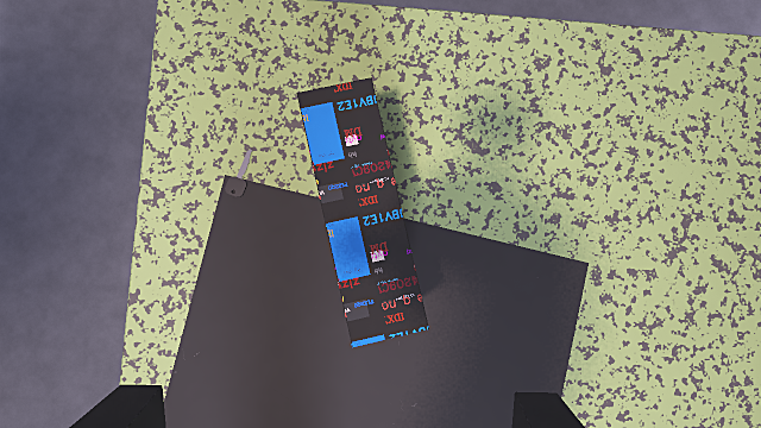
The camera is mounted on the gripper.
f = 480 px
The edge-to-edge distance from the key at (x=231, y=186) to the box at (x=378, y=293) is 6 cm.
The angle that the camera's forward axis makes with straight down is 5°.
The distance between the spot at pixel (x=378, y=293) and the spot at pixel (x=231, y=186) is 22 cm.
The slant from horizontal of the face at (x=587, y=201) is 0°.
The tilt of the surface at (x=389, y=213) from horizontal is 0°.
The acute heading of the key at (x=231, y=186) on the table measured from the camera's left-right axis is 69°.
